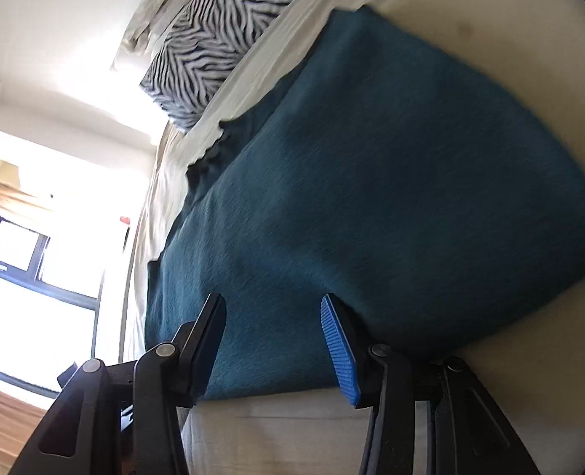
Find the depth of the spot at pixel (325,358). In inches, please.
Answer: 4.8 in
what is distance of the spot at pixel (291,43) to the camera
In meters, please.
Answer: 0.276 m
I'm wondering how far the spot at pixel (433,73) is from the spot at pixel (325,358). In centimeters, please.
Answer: 16.2 cm
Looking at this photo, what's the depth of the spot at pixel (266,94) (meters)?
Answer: 0.267 m
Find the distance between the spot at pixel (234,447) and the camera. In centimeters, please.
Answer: 15.4 cm
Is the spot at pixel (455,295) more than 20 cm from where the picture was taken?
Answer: no
